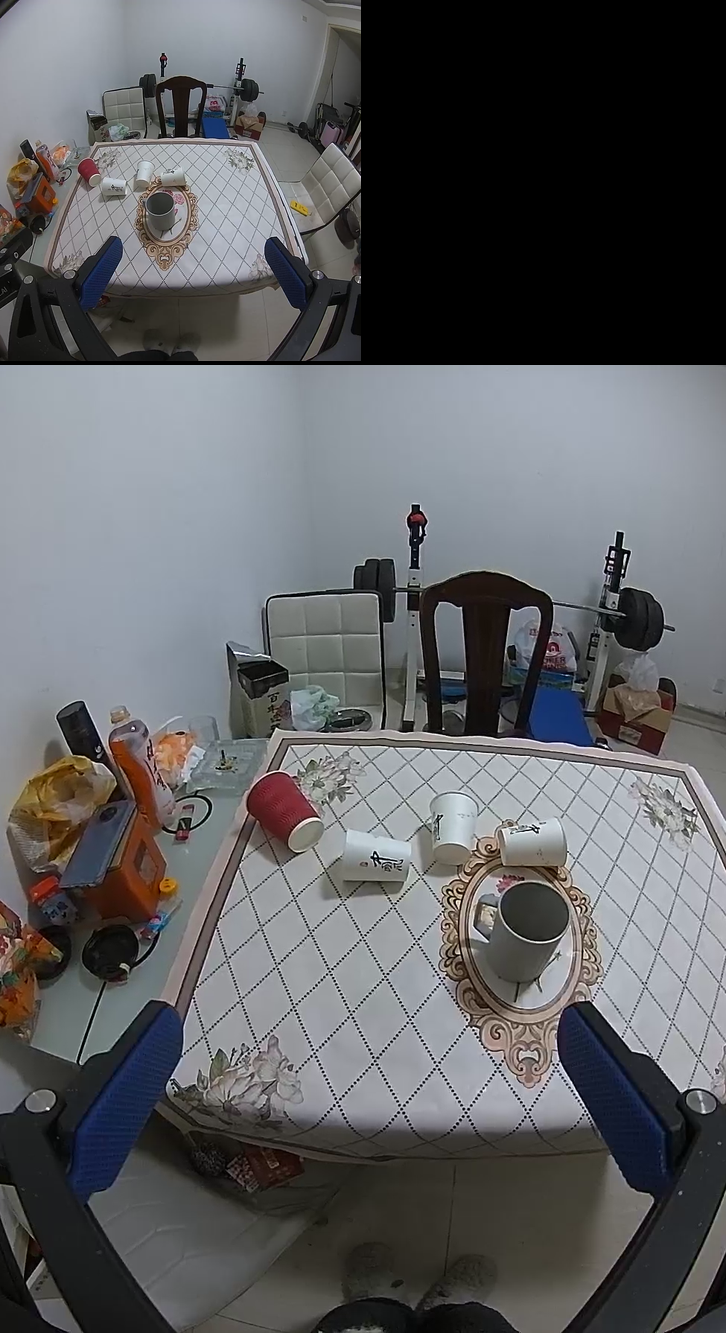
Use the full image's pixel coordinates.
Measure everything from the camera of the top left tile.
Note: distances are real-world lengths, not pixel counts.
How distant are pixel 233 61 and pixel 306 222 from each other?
2.143m

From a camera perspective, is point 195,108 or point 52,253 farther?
point 195,108

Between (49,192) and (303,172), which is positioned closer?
(49,192)

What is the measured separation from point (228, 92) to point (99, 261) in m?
2.659

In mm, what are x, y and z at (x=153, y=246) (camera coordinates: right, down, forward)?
(-84, 199, 491)

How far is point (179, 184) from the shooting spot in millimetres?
632

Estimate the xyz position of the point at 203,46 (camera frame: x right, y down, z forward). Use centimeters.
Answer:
(25.5, -174.5, 169.8)

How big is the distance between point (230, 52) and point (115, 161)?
2117 mm

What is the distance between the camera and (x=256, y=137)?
2.228 m

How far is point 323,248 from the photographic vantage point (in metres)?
1.068

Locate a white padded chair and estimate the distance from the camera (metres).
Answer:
[330, 183], 0.782 metres

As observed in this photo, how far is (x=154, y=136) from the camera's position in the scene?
224.9 centimetres

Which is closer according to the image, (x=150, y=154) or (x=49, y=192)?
(x=49, y=192)

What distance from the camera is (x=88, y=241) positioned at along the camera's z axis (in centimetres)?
49.3

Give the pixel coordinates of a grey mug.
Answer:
(162, 210)

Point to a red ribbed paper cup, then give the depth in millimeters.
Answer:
(90, 172), 632 millimeters

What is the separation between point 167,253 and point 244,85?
2181 millimetres

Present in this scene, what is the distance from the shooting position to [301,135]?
7.966ft

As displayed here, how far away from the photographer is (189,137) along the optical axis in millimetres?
1525

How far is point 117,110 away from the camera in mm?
1443
